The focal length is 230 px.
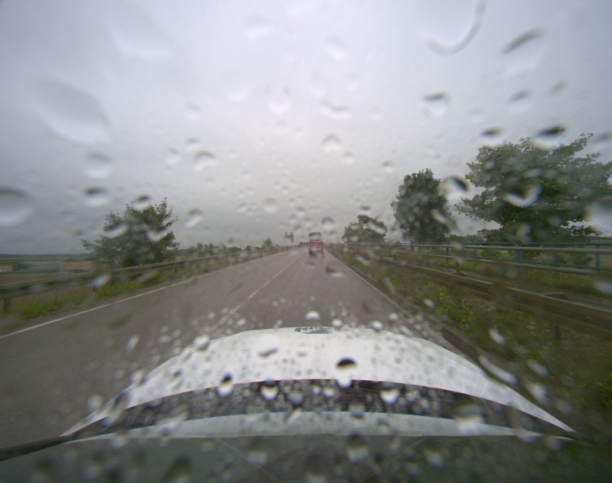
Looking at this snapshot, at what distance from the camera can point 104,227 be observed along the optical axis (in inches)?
557

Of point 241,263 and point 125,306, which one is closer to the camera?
point 125,306

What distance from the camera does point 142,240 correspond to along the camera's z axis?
15409mm

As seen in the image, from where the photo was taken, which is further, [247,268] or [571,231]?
[247,268]

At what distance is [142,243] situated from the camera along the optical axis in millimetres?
13981

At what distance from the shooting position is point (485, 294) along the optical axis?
3758 mm

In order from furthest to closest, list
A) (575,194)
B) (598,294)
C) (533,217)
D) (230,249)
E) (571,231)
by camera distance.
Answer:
1. (230,249)
2. (533,217)
3. (571,231)
4. (575,194)
5. (598,294)

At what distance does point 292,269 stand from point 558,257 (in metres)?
53.7

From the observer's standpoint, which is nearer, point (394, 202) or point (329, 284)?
point (329, 284)

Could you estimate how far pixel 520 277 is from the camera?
7.42m

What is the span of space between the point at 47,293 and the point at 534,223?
17.2m

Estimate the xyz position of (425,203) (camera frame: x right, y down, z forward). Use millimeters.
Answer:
(9270, -2922, 18366)

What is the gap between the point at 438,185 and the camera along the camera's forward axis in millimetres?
18326

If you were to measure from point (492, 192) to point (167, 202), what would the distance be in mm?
19427

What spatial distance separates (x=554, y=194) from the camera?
318 inches

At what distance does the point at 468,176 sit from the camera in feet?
35.3

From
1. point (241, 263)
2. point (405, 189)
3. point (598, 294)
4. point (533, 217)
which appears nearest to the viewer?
point (598, 294)

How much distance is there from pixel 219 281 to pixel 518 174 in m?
12.3

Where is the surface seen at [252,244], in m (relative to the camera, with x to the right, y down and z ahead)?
(-5.34, 0.41, 21.37)

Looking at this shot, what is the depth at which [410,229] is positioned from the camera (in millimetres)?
20468

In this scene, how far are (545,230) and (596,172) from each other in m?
2.32

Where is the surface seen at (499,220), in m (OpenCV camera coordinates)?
(8.53, -0.87, 10.31)

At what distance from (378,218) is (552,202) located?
2870 centimetres
